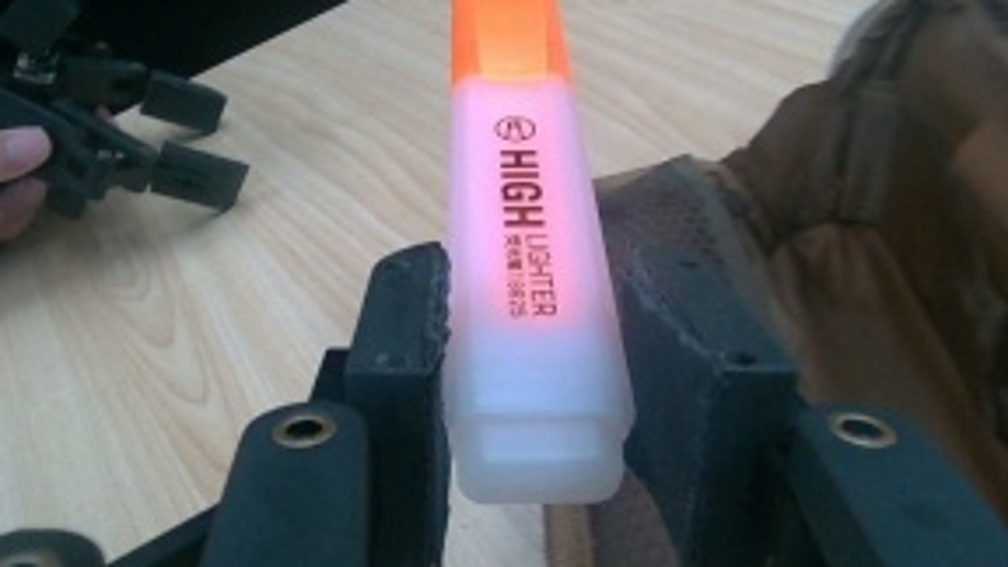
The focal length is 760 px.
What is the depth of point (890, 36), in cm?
20.3
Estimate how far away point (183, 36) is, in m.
0.651
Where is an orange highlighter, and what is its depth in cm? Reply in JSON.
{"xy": [537, 390], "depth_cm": 9.0}
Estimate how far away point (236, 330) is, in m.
0.299
